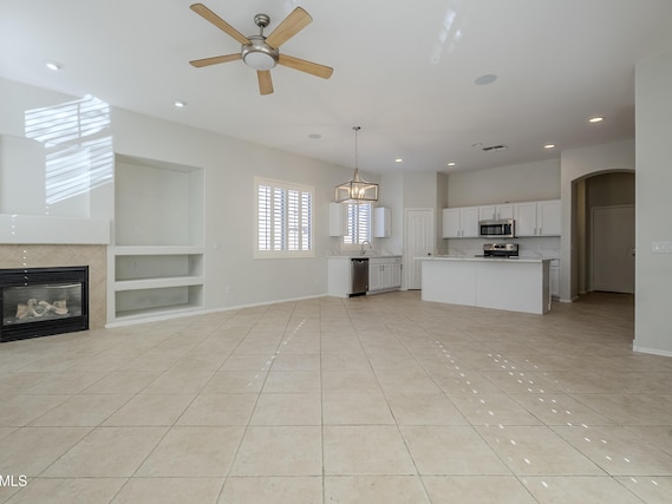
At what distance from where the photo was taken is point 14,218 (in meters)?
3.76

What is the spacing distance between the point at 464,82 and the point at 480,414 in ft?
12.2

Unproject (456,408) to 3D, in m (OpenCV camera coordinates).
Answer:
(0.84, 1.10, 2.31)

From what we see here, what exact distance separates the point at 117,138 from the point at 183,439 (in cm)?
455

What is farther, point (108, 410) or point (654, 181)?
point (654, 181)

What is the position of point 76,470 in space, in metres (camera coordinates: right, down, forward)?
(-1.31, 1.10, 1.57)

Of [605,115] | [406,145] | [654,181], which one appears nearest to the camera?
[654,181]

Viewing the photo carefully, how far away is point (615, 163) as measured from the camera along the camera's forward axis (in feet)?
21.4

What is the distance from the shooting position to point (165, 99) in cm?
438

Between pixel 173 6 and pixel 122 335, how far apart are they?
3.77 metres

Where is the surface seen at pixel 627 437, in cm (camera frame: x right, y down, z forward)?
(173, 110, 202)

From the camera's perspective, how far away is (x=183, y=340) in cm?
392

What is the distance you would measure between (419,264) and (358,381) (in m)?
6.59

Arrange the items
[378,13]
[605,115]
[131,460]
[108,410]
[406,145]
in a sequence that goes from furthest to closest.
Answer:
[406,145], [605,115], [378,13], [108,410], [131,460]

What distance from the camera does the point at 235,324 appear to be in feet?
15.7

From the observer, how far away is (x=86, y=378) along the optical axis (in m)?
2.72

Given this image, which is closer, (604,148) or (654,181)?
(654,181)

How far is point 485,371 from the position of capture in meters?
3.04

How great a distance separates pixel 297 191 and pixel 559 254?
20.2 feet

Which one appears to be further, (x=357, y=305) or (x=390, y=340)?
(x=357, y=305)

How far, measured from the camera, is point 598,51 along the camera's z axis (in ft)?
11.6

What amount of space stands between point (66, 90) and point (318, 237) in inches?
197

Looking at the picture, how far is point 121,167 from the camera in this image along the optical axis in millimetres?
5114
